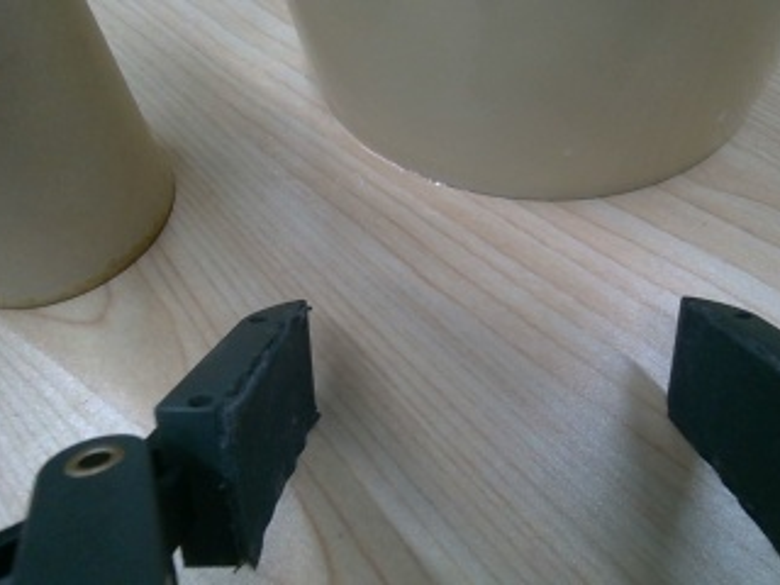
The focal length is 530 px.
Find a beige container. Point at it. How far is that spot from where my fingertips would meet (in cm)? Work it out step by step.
Where the fingertips would meet: pixel (487, 323), depth ≈ 11.2 cm
Beige container: pixel (530, 98), depth ≈ 10.6 cm
Ahead = object depth - fingertip depth = 10.6 - 11.2 = -0.6 cm
Right of the fingertips ≈ 0.8 cm
Down from the fingertips ≈ -4.5 cm
Straight-line distance = √(ahead² + right² + down²) = √((-0.6)² + 0.8² + (-4.5)²) = 4.6 cm
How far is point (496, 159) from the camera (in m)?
0.12
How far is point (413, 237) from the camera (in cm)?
12.6
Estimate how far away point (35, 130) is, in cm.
9.0
